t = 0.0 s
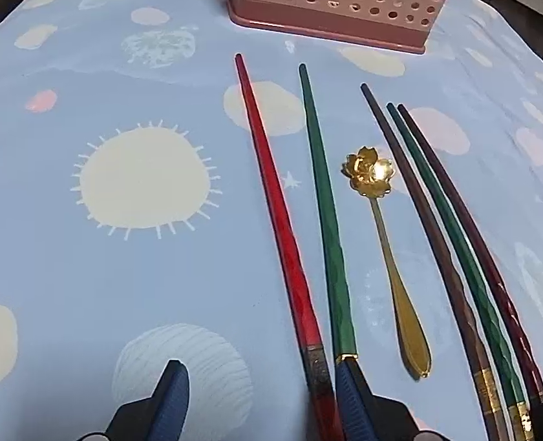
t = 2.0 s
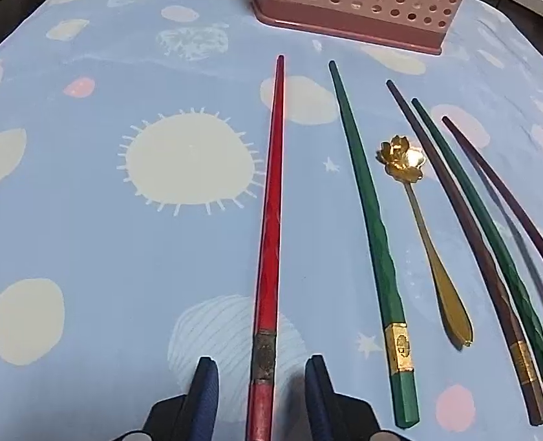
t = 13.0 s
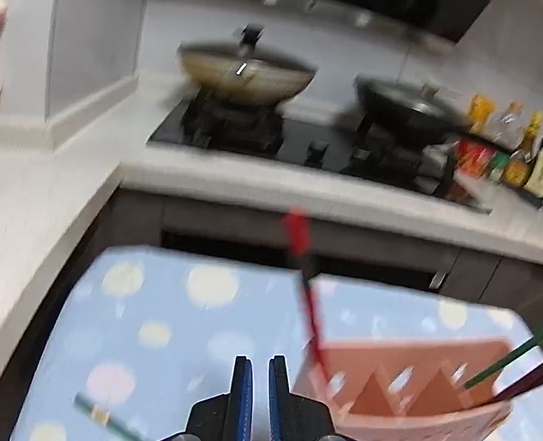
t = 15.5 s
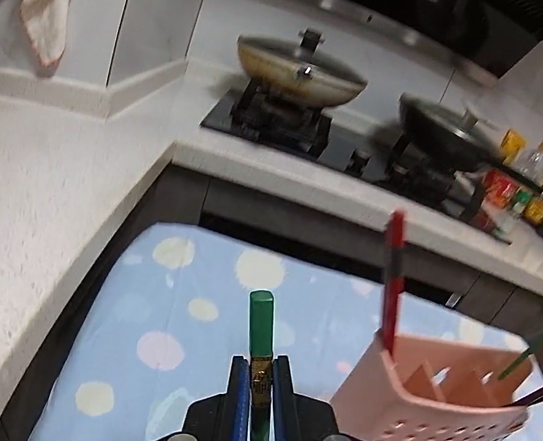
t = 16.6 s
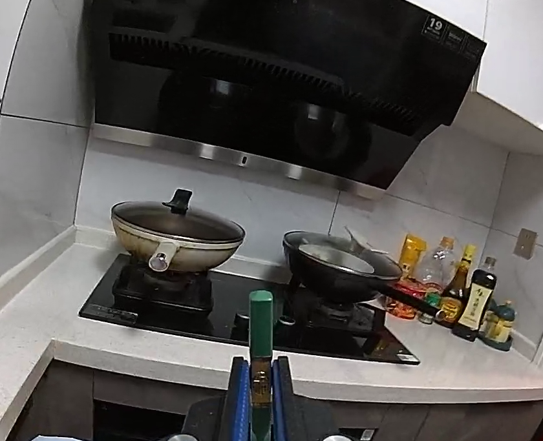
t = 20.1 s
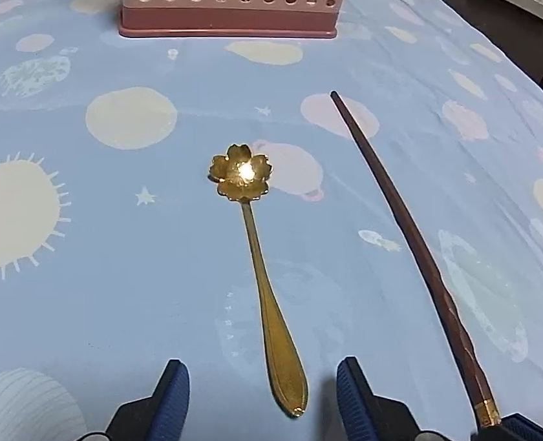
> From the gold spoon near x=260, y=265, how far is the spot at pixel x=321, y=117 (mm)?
112
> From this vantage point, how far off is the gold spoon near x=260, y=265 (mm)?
154
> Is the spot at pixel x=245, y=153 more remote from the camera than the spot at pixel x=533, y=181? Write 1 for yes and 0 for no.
0
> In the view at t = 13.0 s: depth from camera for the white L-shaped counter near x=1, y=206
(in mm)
431
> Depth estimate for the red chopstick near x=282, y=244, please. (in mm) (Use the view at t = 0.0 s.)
167
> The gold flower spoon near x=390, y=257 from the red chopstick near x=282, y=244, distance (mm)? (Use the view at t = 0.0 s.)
52
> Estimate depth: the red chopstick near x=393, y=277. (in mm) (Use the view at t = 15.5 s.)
224
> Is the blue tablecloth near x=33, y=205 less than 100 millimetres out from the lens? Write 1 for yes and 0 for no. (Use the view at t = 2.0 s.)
0
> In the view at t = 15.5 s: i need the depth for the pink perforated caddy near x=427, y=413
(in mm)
215
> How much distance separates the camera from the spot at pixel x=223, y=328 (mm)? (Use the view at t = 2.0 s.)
135
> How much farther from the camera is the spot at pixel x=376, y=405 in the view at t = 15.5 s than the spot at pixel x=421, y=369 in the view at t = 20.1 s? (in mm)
89
